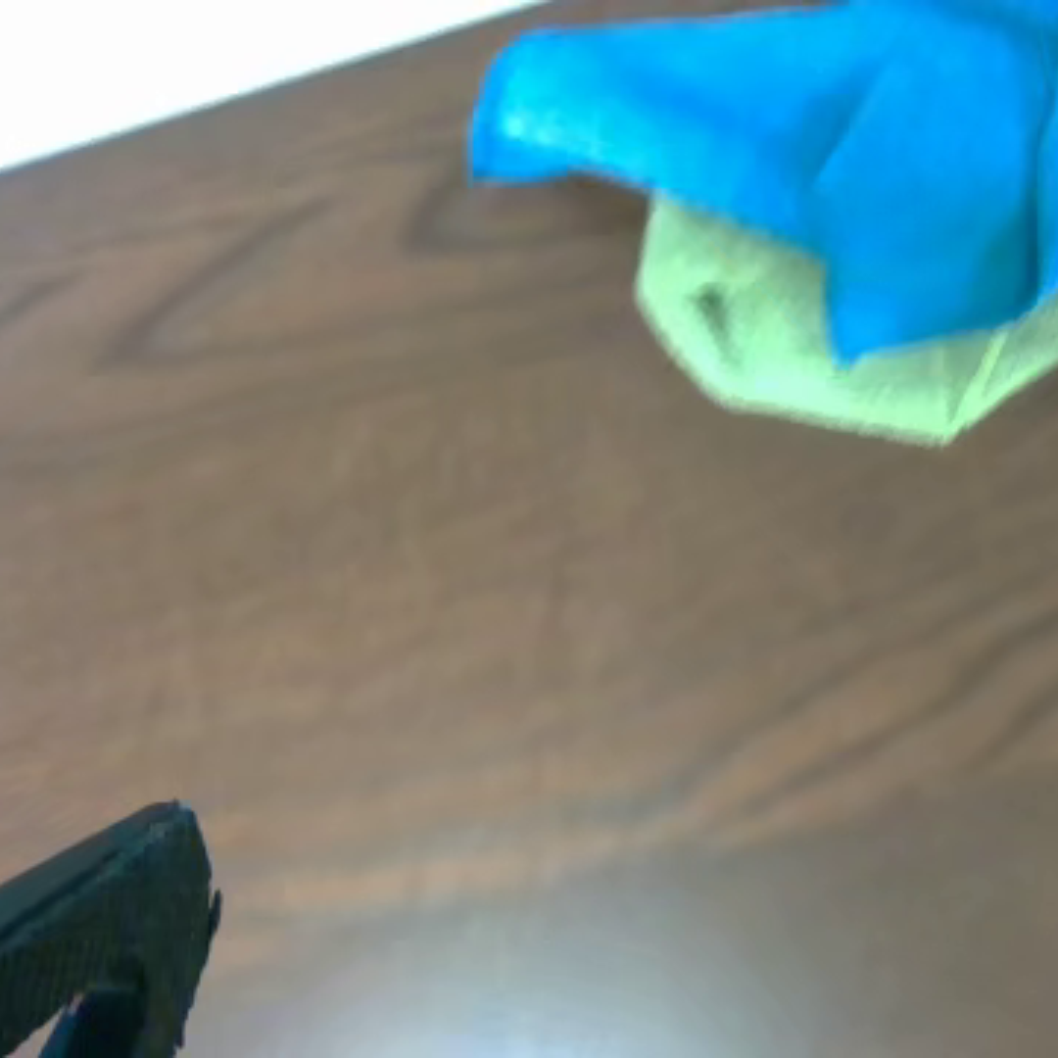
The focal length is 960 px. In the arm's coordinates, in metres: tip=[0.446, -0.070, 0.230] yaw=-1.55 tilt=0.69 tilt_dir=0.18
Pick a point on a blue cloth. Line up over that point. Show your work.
Blue cloth: at (938, 136)
Spot straight below the gripper: (744, 803)
Offset right in the image ≈ 0.067 m
Offset up in the image ≈ 0.206 m
Image right, in the arm's axes = (cos(yaw), sin(yaw)) = (cos(-1.55), sin(-1.55)) = (0.021, -1.000)
Image up, in the arm's axes = (-sin(yaw), cos(yaw)) = (1.000, 0.021)
Move = offset right * image right + offset up * image up = 0.067 * (0.021, -1.000) + 0.206 * (1.000, 0.021) = (0.207, -0.063) m
Goal = tip + move = (0.446, -0.070) + (0.207, -0.063) = (0.653, -0.133) m
Length of the move = sqrt(0.207^2 + (-0.063)^2) = 0.216 m
Lined up to begin with (within 0.02 m)? 0.216 >= 0.02, so no
